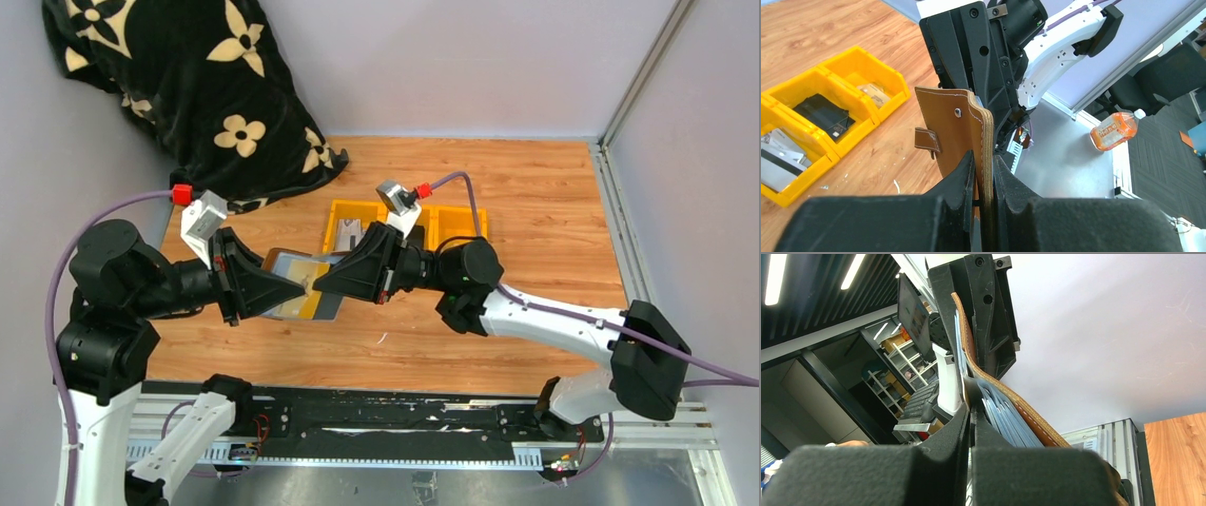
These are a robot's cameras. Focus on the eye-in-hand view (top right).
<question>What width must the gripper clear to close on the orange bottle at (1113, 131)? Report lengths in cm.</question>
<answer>10.5 cm</answer>
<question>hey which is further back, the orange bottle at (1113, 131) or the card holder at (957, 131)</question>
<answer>The orange bottle</answer>
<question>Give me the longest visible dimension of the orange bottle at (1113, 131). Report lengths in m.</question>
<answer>0.203 m</answer>
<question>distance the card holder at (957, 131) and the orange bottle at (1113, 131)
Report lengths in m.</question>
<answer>0.811 m</answer>
